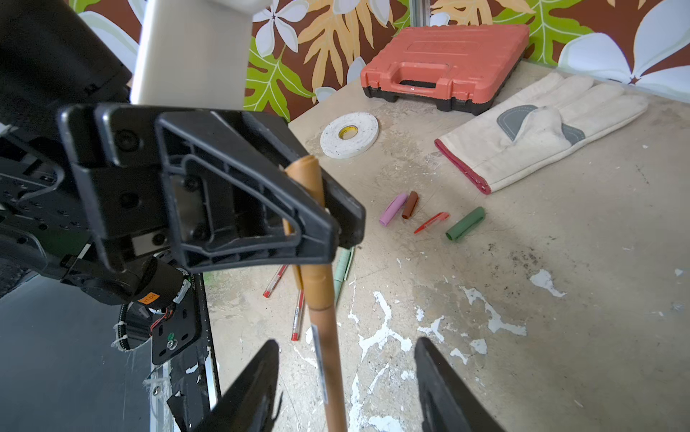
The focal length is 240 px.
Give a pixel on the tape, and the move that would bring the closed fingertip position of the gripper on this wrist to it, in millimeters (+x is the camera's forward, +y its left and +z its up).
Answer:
(349,134), offset (399, -12, 205)

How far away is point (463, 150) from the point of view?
38.0 cm

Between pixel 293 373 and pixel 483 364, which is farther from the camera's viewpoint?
pixel 293 373

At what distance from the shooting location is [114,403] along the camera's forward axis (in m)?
0.329

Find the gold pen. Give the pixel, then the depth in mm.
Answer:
[325,355], 108 mm

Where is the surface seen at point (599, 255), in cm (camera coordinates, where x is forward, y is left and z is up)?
(25.9, -27.5, -4.0)

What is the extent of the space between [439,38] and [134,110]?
56.8cm

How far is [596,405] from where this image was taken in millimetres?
203

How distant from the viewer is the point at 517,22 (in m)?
0.480

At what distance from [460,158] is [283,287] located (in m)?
0.323

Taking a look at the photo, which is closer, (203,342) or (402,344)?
(402,344)

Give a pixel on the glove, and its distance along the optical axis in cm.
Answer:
(540, 139), 34.0 cm

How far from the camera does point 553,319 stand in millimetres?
242

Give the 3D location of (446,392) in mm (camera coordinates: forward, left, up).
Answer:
(68, -29, -47)

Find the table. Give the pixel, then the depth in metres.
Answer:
(523, 336), 0.242 metres

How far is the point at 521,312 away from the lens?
25.2 centimetres

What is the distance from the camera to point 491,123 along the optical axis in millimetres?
391

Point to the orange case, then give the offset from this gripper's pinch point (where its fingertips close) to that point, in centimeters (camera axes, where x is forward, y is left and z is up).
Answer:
(444, 63), offset (34.2, -18.2, 30.7)

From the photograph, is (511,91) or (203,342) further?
(511,91)

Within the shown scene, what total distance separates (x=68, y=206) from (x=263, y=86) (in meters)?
0.489

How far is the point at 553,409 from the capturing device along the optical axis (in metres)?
0.209
